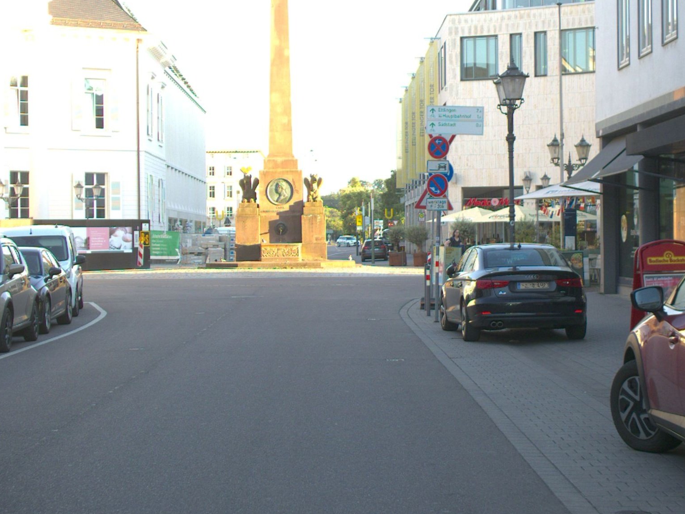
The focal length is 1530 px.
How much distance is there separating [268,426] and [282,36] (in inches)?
1985

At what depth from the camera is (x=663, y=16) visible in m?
32.1

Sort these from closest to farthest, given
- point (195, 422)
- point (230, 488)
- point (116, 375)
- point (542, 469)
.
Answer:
point (230, 488)
point (542, 469)
point (195, 422)
point (116, 375)

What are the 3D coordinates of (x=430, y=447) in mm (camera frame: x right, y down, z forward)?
(640, 1370, 11130)

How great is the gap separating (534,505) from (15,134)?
70.9m

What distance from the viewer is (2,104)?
76.9 meters

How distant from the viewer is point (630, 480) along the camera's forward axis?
969 cm

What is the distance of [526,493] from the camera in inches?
363

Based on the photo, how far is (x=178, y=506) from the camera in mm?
8639

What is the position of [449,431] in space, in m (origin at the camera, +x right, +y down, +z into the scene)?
(0.83, 1.35, 12.01)

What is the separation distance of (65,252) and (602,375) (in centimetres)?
1296

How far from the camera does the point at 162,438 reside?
1142 centimetres

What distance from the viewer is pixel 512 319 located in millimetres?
21244

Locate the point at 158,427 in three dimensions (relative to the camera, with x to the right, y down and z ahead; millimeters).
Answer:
(-1453, 1342, 12119)

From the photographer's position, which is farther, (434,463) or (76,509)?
(434,463)

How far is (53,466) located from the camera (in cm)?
1000

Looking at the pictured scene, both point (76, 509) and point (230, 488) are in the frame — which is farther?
point (230, 488)

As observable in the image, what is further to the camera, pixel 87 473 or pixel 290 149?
pixel 290 149

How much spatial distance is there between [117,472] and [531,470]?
2739 mm

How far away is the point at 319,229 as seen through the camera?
60.8 meters

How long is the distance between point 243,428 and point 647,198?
2681 cm

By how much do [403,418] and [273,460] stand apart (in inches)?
99.7

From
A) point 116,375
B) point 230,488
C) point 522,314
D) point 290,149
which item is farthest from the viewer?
point 290,149
